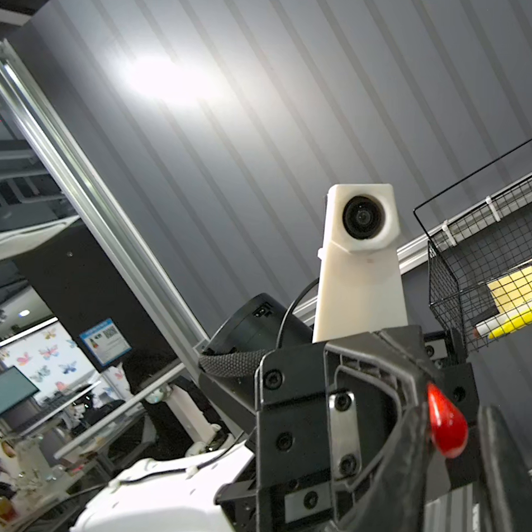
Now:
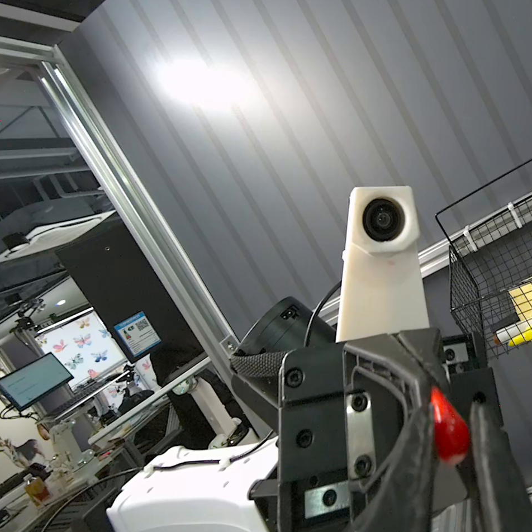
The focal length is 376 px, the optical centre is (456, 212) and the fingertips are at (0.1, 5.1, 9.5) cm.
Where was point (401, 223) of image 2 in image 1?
[381, 220]
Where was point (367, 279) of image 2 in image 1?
[346, 278]
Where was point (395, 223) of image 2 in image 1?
[375, 221]
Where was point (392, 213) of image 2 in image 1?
[371, 211]
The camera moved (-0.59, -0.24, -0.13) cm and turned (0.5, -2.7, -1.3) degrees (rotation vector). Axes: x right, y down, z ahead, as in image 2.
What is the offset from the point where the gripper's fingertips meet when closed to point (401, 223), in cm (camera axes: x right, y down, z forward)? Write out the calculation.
Same point in image 1: (381, 220)
Lens distortion: small
Without the rotation = (381, 220) rotated by (-0.5, 2.7, 1.3) degrees = (399, 222)
Disparity in x = 399 - 401 = -2 px, too small to triangulate
Depth by eye ≈ 18.3 cm
Right of the camera = (x - centre x) × depth / focal length = (401 - 456) × 18.3 / 376 = -2.7 cm
Down from the camera = (y - centre y) × depth / focal length = (223 - 212) × 18.3 / 376 = 0.5 cm
From the fingertips = (right, down, depth) - fingertips = (-2.7, 0.5, 18.3) - (0.1, 5.1, 9.5) = (-2.8, -4.6, 8.8) cm
Between the fingers? no
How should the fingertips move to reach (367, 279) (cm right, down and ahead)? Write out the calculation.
Same point in image 1: (346, 278)
Lens distortion: small
Without the rotation = (346, 278) rotated by (-0.5, 2.7, 1.3) degrees = (363, 278)
Disparity in x = 363 - 367 = -4 px, too small to triangulate
Depth by eye ≈ 17.4 cm
Right of the camera ≈ -4.1 cm
Down from the camera ≈ 2.9 cm
From the fingertips = (right, down, depth) - fingertips = (-4.1, 2.9, 17.4) - (0.1, 5.1, 9.5) = (-4.2, -2.2, 7.9) cm
Between the fingers? no
